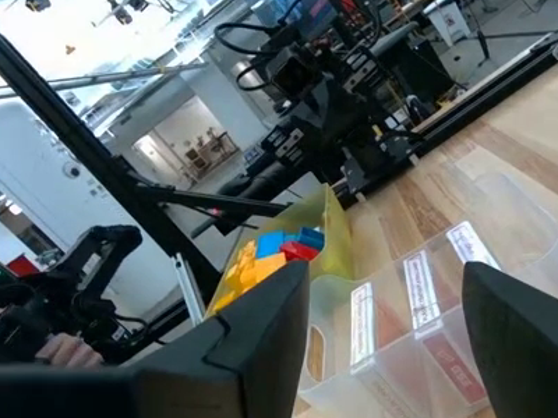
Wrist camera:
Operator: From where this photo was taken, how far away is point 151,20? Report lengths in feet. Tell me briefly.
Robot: Judging by eye, point 151,20 is 15.6 ft from the camera.
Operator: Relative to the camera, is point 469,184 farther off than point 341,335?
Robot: yes
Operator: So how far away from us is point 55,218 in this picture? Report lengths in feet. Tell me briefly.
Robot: Along the camera's viewing axis, point 55,218 is 14.8 ft out.
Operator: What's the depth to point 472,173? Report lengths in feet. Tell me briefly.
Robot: Point 472,173 is at a depth of 1.8 ft.
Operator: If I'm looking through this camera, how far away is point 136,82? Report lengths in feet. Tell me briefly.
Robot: Point 136,82 sits 16.5 ft from the camera.
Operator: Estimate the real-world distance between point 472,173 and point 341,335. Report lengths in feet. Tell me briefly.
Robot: Going straight from point 472,173 to point 341,335 covers 1.0 ft.
